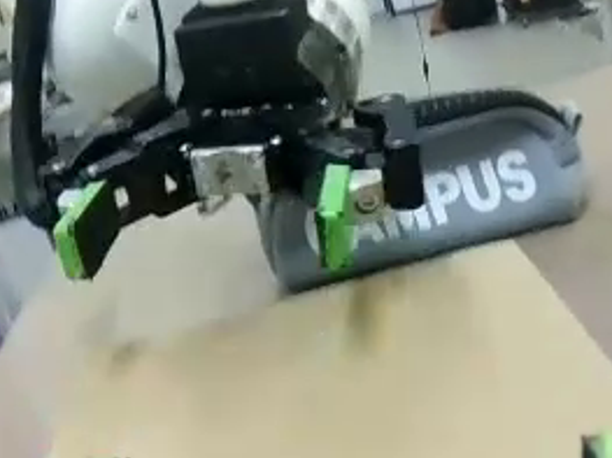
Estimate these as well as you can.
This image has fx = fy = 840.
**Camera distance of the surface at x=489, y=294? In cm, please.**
30.6 centimetres

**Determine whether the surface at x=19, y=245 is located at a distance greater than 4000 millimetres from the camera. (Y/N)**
N

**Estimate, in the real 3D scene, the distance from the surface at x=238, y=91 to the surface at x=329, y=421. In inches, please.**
6.3 inches

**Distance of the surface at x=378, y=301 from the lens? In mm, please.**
327 millimetres

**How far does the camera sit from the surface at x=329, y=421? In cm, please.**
25.4 centimetres

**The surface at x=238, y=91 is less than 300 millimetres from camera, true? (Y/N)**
N

